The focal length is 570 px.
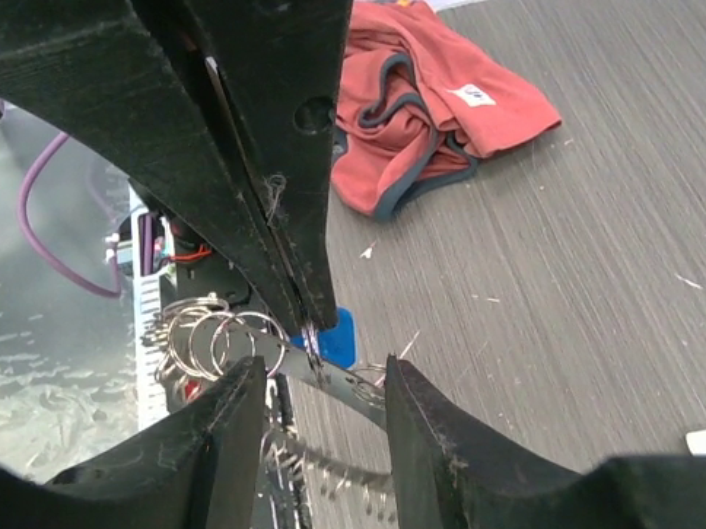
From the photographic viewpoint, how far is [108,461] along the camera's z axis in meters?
0.08

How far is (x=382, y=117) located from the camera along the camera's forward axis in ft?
1.93

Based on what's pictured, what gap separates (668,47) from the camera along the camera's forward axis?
667mm

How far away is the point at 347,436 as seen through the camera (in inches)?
18.84

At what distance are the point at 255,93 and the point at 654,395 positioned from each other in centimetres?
48.6

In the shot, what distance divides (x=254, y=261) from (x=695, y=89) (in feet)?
2.17

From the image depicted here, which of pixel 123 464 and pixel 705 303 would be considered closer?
pixel 123 464

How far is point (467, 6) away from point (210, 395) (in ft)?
2.40

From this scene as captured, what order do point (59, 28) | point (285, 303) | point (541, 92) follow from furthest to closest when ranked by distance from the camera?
point (541, 92)
point (285, 303)
point (59, 28)

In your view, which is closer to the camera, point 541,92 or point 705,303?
point 705,303

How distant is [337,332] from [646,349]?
41.6 cm

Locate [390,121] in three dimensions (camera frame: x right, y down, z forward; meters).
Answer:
(0.036, -0.142, 0.582)

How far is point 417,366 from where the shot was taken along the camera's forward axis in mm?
505

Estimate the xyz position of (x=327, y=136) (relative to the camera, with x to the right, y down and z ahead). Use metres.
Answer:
(-0.005, -0.024, 0.108)

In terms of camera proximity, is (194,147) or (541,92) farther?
(541,92)

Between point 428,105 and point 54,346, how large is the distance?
16.99 inches

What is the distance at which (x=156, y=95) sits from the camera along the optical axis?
0.08 m

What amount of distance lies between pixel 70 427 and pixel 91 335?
0.09 m

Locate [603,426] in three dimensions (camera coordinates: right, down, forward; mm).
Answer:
(204, 132, 466)

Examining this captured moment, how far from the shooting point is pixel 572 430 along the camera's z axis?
46.6 centimetres

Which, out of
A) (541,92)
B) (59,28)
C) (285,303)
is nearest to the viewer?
(59,28)

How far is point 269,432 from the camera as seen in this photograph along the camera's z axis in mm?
486

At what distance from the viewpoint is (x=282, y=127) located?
101mm
